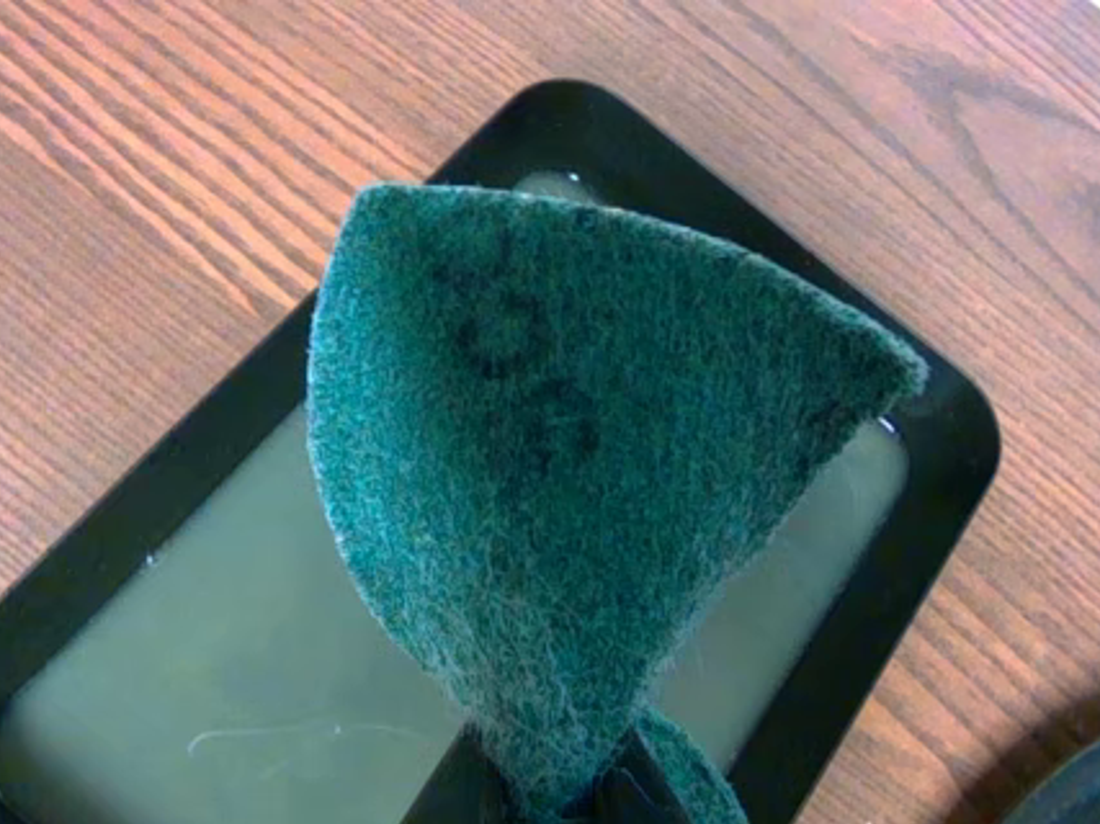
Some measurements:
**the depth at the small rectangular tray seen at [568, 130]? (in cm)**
The camera is 27.6 centimeters from the small rectangular tray seen at [568, 130].

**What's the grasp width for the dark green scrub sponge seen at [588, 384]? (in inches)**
About 1.9 inches, judging by the image.

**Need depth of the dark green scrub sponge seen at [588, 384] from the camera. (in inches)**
Looks like 3.1 inches.

